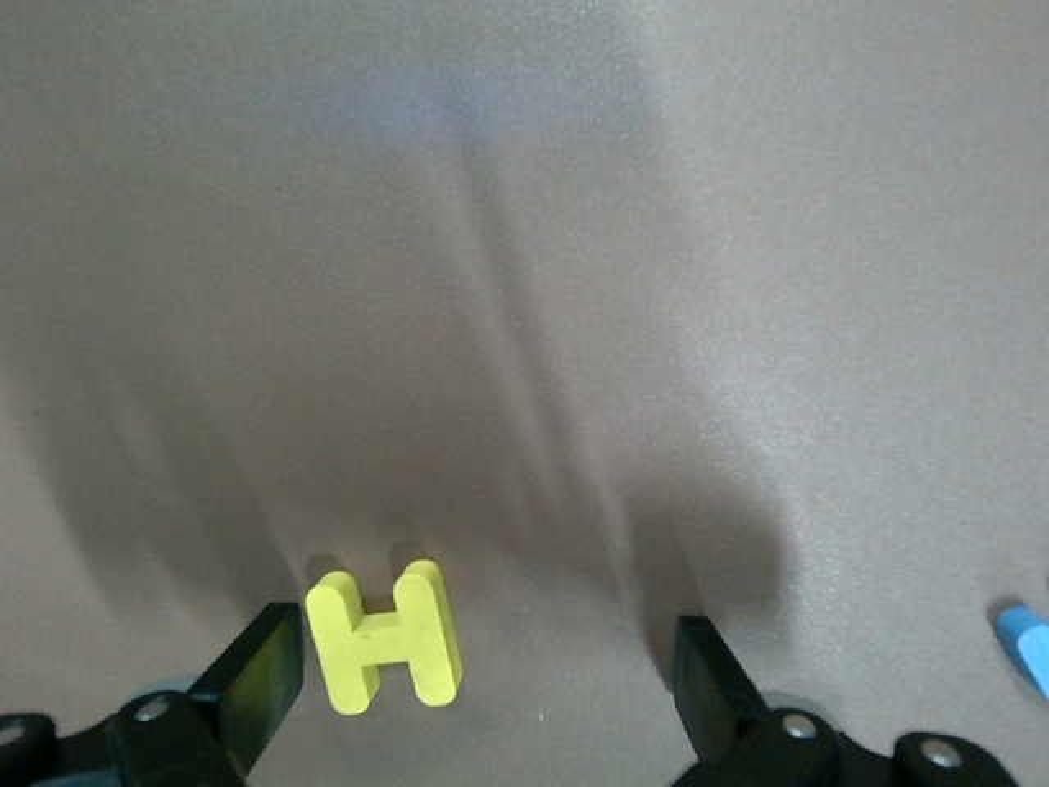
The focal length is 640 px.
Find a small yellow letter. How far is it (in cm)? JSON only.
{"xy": [354, 640], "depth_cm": 13.9}
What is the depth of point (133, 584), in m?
0.149
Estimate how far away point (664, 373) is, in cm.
13.0
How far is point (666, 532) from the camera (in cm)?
13.7
